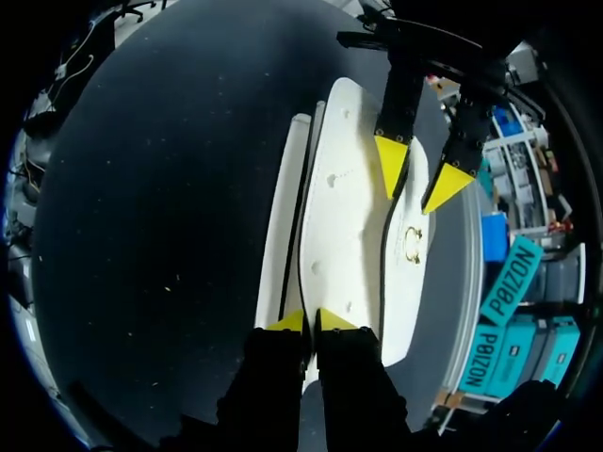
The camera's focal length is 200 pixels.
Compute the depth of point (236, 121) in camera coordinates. I'd estimate 125 millimeters.
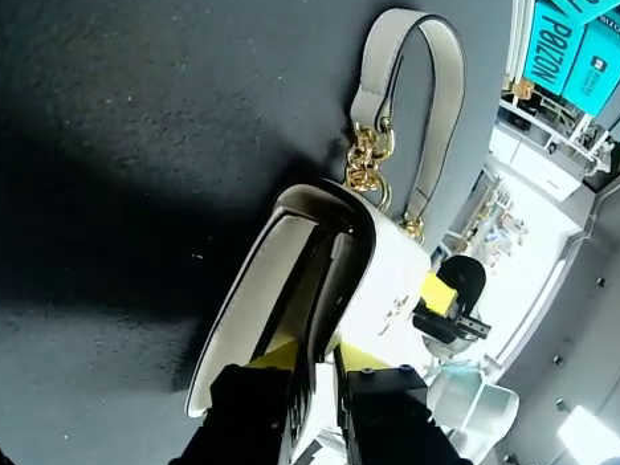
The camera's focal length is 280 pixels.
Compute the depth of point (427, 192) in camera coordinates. I'd estimate 221 millimeters.
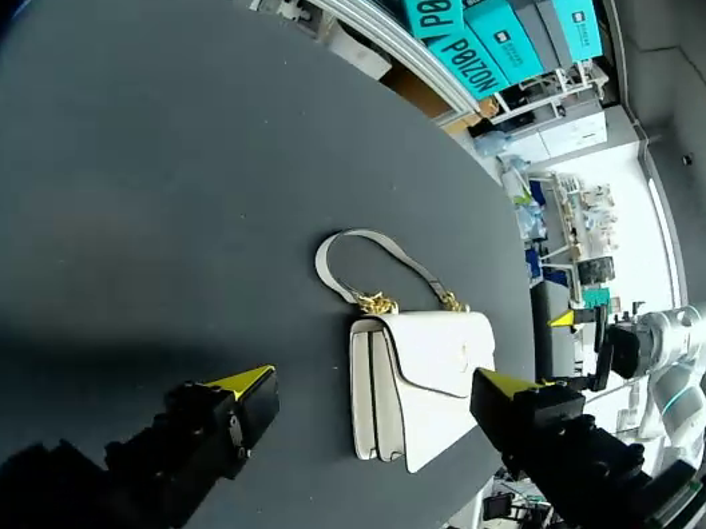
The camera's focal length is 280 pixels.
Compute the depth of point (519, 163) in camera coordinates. I'd estimate 3937 millimeters.
